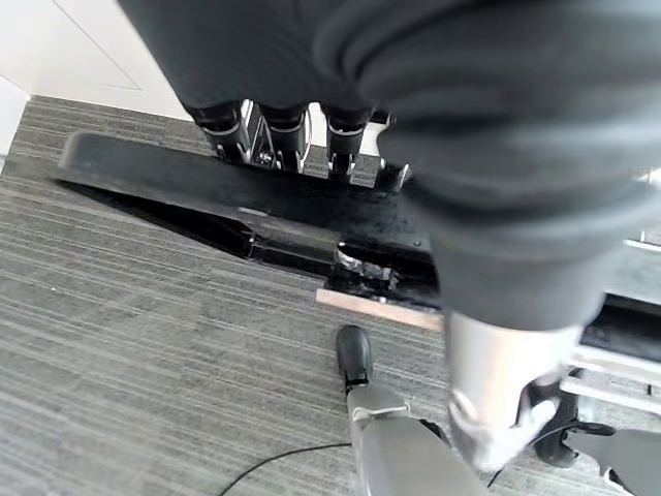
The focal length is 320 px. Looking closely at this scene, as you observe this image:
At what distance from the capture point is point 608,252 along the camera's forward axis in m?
0.062

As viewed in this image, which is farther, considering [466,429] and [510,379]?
[466,429]

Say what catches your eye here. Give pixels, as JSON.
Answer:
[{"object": "black dishwasher door", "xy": [258, 196]}]

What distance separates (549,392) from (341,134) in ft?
0.409

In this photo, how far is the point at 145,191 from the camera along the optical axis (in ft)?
0.419

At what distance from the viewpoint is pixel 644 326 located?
0.137 metres

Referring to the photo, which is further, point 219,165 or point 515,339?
point 219,165

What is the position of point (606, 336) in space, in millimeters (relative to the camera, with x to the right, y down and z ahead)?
(115, 30, 138)

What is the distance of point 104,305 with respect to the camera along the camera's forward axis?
0.754 metres

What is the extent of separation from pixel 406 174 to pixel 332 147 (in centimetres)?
3.7

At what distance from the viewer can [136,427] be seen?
27.90 inches

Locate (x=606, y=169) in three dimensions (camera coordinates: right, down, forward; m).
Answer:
(0.042, -0.015, 0.051)

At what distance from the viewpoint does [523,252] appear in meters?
0.060

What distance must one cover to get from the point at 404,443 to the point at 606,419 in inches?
23.86

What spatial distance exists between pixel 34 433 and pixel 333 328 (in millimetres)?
736

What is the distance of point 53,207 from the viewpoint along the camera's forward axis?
80.2 cm

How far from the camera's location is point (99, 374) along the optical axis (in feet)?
2.409

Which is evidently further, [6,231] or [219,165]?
[6,231]
